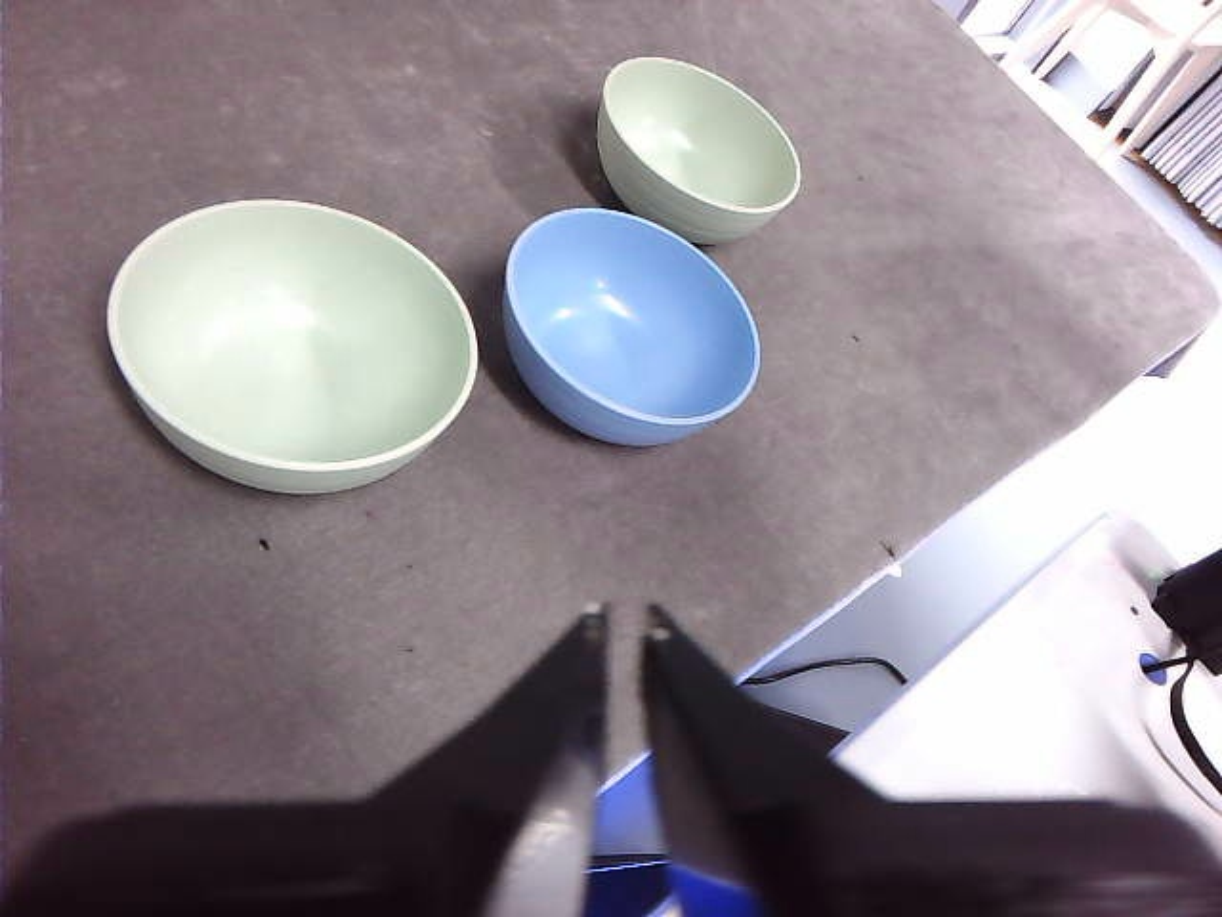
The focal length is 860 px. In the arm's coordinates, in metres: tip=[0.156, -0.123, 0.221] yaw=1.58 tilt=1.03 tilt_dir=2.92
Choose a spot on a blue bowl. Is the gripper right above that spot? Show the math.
Blue bowl: pixel (631, 325)
Going straight down, the gripper lands at: (395, 898)
Gap right in the picture: about 0.086 m
Gap up in the picture: about 0.297 m
Picture right, in the arm's axes = (cos(yaw), sin(yaw)) = (cos(1.58), sin(1.58)) = (-0.009, 1.000)
Picture up, in the arm's axes = (-sin(yaw), cos(yaw)) = (-1.000, -0.009)
Move = gap right * picture right + gap up * picture up = 0.086 * (-0.009, 1.000) + 0.297 * (-1.000, -0.009) = (-0.298, 0.083) m
Goal = tip + move = (0.156, -0.123) + (-0.298, 0.083) = (-0.142, -0.040) m
Distance to move = sqrt((-0.298)^2 + 0.083^2) = 0.309 m
Lined up (within 0.02 m)? 0.309 >= 0.02, so no
